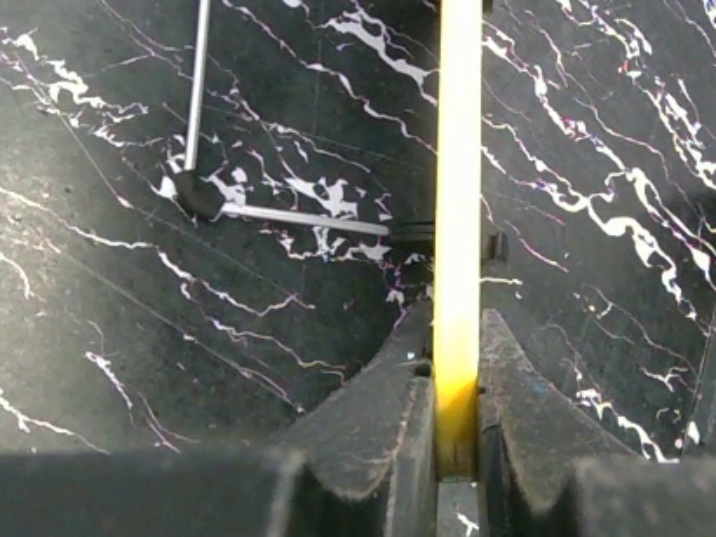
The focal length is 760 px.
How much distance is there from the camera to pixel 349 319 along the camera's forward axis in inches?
14.44

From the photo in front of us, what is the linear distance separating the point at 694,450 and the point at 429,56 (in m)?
0.298

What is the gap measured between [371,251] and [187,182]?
0.095 m

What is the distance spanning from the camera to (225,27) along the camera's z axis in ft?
1.208

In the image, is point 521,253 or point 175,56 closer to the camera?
point 175,56

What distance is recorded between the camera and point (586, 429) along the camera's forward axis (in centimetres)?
8.1

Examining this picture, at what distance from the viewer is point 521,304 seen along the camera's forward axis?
0.421 m

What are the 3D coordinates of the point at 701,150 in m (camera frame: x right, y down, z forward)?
(0.262, -0.090, 0.541)

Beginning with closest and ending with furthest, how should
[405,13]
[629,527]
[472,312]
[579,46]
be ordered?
[629,527] < [472,312] < [405,13] < [579,46]

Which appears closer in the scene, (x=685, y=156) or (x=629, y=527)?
(x=629, y=527)

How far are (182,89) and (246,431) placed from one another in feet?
0.506

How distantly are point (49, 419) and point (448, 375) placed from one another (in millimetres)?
234

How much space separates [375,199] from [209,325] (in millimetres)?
107

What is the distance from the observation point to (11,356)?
0.298 meters

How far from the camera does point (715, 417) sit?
1.573 ft

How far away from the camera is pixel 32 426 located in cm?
29.7

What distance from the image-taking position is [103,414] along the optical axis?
309 millimetres

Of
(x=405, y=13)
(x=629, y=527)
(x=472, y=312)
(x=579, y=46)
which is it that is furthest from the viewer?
(x=579, y=46)

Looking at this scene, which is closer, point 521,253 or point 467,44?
point 467,44

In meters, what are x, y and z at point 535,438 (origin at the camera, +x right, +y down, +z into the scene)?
(0.019, 0.018, 0.079)

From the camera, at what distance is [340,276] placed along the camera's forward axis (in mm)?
370

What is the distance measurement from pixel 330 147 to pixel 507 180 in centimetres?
11.7

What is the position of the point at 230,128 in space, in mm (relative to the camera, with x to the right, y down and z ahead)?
(-57, -65, 358)
